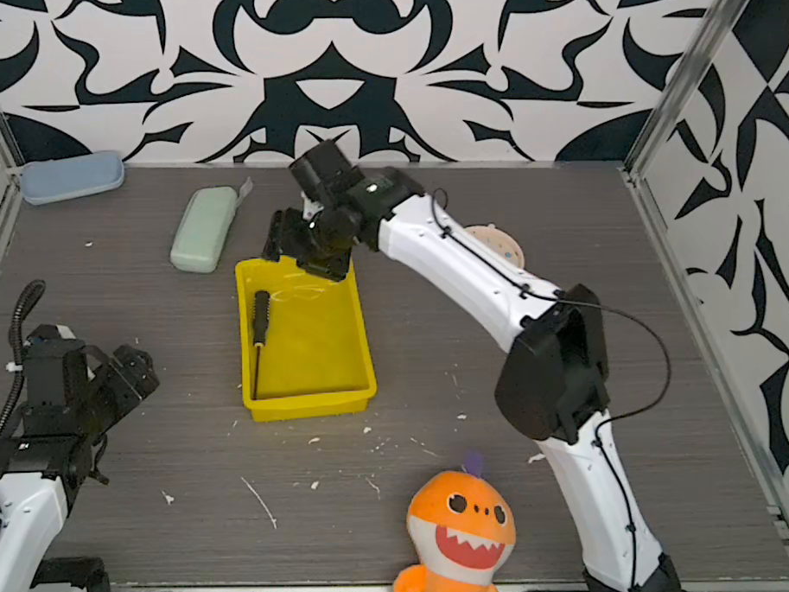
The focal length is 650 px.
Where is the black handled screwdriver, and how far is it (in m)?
(262, 296), 1.028 m
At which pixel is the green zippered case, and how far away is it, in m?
(201, 237), 1.085 m
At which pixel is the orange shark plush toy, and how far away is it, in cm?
(459, 518), 75.2 cm
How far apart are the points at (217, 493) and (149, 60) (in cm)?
70.0
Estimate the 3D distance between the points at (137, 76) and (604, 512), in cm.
94.3
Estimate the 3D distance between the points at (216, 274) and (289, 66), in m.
0.375
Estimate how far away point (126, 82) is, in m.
1.143
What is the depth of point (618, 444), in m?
0.628
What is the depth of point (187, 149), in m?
1.258
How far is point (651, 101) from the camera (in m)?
1.172
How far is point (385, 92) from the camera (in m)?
1.167
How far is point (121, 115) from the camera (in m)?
1.191
